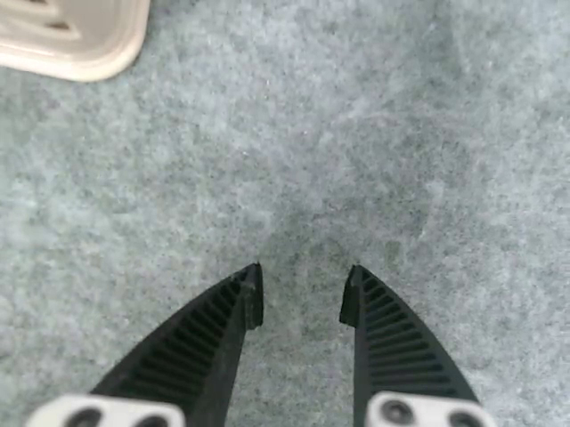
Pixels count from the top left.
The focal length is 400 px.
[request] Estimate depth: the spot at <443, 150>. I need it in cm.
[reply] 14.4 cm
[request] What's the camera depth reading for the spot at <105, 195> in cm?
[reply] 12.5 cm
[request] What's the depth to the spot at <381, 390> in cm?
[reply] 8.5 cm
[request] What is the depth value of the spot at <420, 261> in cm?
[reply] 14.5 cm
